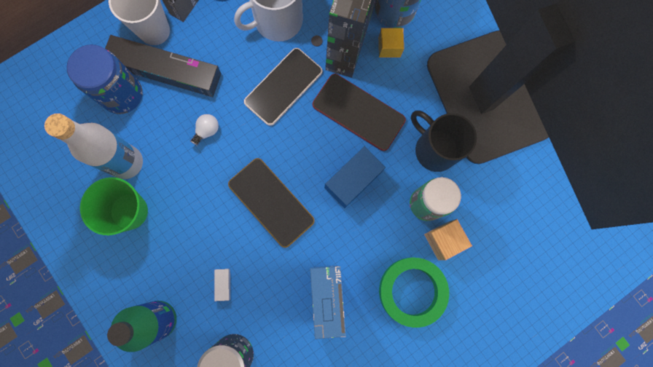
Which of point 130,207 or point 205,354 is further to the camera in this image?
point 130,207

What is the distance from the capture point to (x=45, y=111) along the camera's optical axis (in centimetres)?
85.5

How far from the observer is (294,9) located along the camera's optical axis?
0.802 m

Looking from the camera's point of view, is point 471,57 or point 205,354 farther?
point 471,57

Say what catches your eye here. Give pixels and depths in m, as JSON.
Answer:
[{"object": "bottle", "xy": [96, 146], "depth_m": 0.687}, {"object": "jar", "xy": [435, 199], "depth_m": 0.740}, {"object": "block", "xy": [390, 42], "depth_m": 0.853}]

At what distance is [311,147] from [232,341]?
0.346 metres

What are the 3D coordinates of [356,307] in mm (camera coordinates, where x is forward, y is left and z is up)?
(817, -49, -208)

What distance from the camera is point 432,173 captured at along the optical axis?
0.858 m

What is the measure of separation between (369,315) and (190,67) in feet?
1.707

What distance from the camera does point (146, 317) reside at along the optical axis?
0.686 meters

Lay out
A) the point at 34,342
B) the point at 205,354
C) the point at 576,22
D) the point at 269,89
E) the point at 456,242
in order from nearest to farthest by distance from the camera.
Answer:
the point at 576,22 < the point at 205,354 < the point at 456,242 < the point at 269,89 < the point at 34,342

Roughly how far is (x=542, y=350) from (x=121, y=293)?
2.325 feet

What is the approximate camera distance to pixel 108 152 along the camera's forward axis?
2.334 ft

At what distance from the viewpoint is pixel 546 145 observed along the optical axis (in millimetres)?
872

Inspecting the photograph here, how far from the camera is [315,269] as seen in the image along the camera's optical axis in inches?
25.72

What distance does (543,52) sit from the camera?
2.064 ft

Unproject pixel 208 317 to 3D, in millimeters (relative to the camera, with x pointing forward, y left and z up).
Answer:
(807, 195, -221)

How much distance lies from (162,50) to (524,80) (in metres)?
0.593
